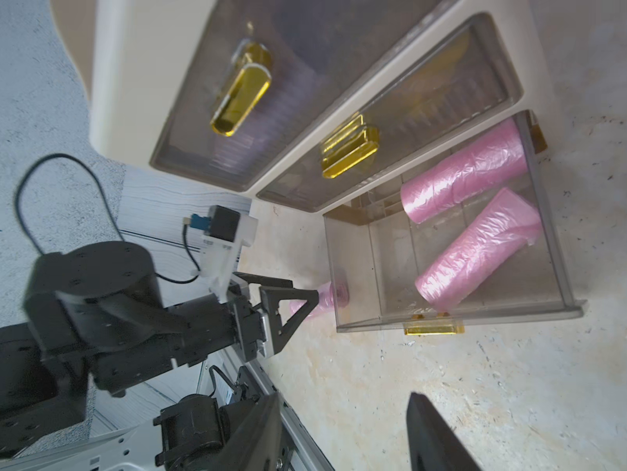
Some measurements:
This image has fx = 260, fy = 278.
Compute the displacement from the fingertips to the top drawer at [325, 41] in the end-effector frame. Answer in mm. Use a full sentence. I can touch the top drawer at [325, 41] with my fingertips by moving 9mm to the left, 111mm up and 70mm forward.
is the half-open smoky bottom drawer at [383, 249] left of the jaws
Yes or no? No
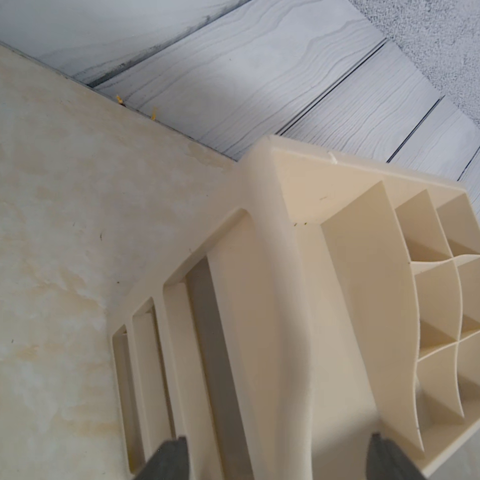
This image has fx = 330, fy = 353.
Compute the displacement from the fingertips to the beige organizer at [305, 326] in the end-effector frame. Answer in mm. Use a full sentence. I can touch the beige organizer at [305, 326] with my fingertips by moving 13mm to the right, 14mm up and 34mm forward.
